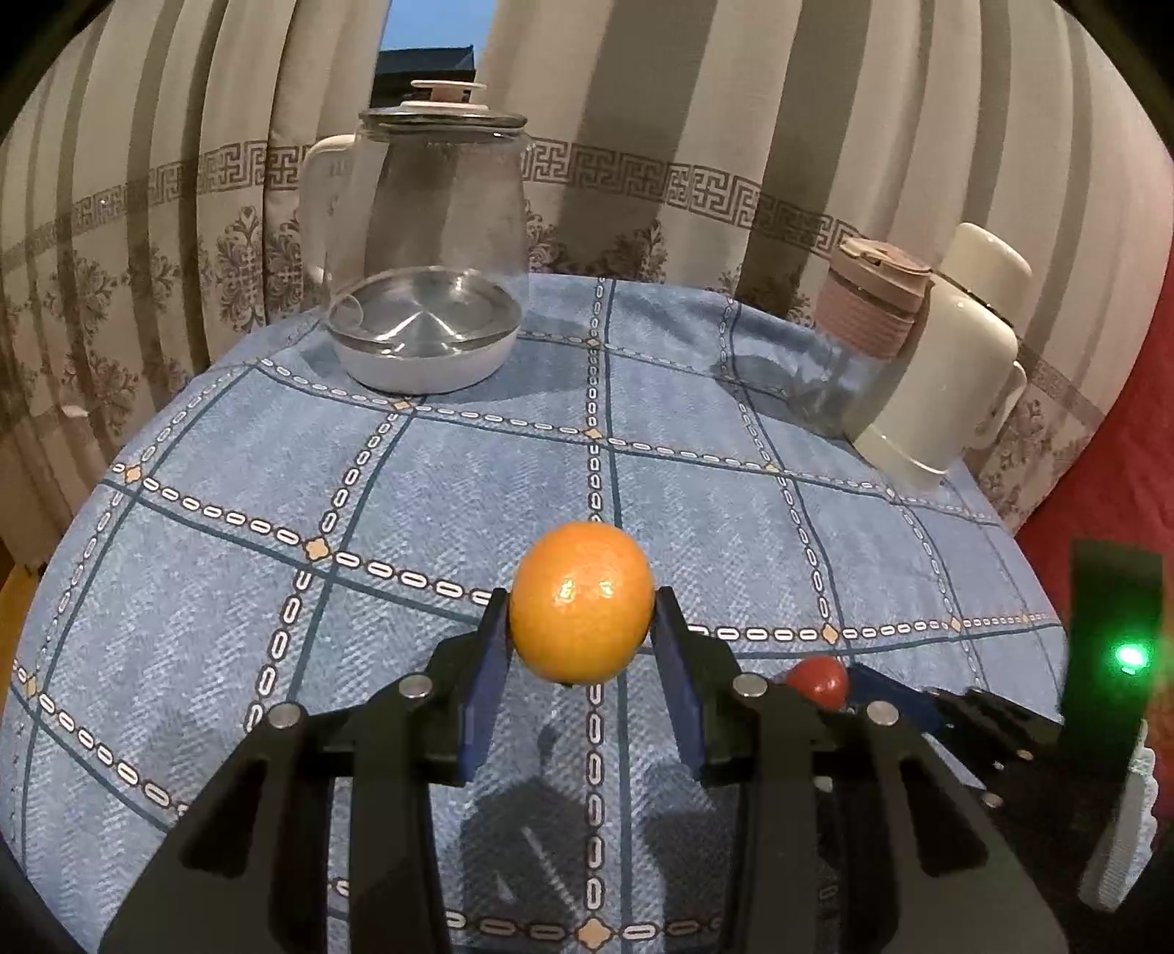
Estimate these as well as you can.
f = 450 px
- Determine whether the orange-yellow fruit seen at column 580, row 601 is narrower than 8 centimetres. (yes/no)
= Yes
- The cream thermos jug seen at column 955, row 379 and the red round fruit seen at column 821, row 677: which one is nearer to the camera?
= red round fruit
